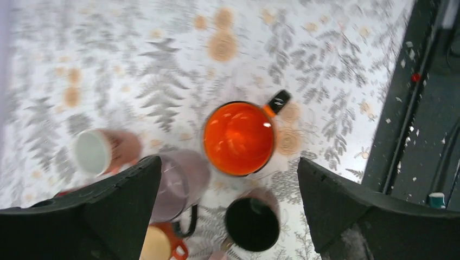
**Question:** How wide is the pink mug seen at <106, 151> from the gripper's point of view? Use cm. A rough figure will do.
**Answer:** about 6 centimeters

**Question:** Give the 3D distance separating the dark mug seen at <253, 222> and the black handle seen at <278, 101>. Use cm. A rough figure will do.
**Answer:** about 17 centimeters

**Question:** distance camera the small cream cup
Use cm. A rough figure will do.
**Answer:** about 35 centimeters

